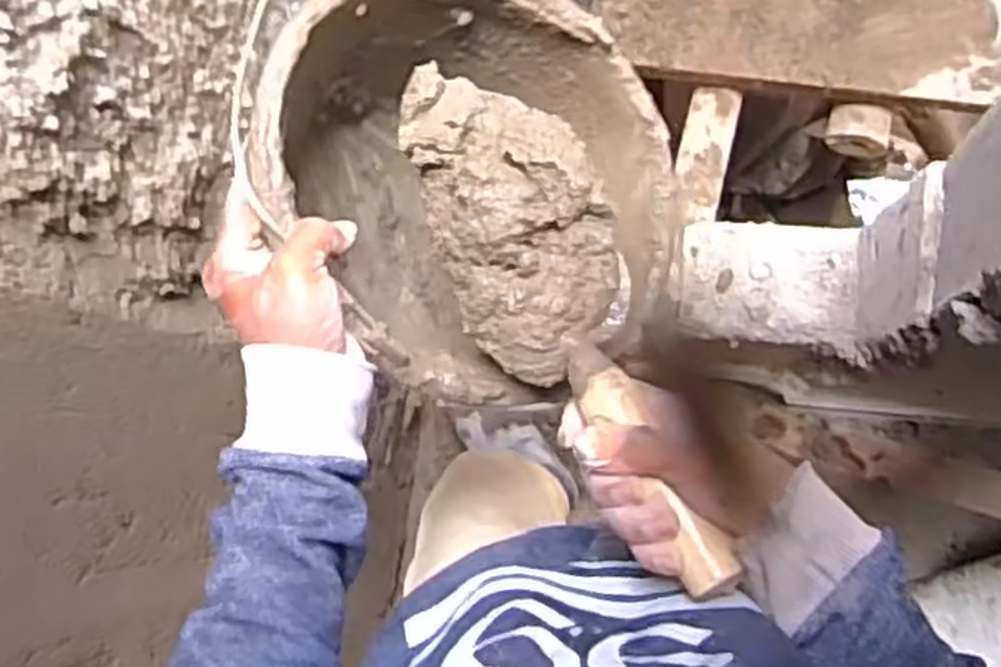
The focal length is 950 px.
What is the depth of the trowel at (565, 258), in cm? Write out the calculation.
Opposite edges: (511, 96), (690, 592)
Physical span ≈ 28.1 cm
Span in pixels = √((690 - 511)² + (592 - 96)²) = 527 px
Depth = focal length × physical span / span in pixels = 950 × 28.1 / 527 = 50.7 cm
